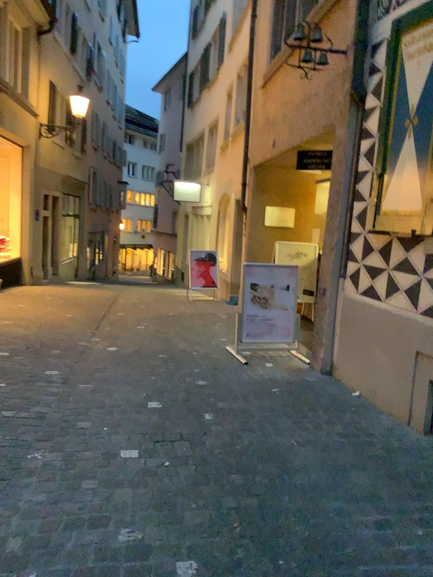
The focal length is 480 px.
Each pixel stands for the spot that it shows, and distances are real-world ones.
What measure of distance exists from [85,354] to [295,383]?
6.93 feet

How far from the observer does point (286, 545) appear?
2037 mm

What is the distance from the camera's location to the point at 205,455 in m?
2.78

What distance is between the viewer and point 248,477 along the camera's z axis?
255 cm

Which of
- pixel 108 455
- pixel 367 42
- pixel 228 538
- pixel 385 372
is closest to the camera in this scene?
pixel 228 538

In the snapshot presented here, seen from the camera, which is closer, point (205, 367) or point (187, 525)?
point (187, 525)

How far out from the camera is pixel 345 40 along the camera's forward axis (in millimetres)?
4496

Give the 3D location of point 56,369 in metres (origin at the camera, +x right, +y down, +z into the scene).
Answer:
(-1.42, 0.78, 4.26)

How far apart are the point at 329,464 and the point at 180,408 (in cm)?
122

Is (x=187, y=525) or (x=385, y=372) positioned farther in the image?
(x=385, y=372)

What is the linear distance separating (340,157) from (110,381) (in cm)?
288

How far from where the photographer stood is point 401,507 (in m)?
2.37

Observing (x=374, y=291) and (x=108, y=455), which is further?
(x=374, y=291)

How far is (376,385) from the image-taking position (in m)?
3.81

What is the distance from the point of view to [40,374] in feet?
13.5

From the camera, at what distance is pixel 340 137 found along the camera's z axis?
443cm

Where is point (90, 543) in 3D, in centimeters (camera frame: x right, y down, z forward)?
(-52, 108, 197)

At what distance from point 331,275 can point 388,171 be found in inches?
46.2

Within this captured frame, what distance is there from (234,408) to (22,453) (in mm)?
1535

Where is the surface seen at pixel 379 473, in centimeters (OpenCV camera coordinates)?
(92, 108, 269)

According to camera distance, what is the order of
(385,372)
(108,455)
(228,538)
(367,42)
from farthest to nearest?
(367,42), (385,372), (108,455), (228,538)

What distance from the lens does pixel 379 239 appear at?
388 cm

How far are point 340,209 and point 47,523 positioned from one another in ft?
11.2
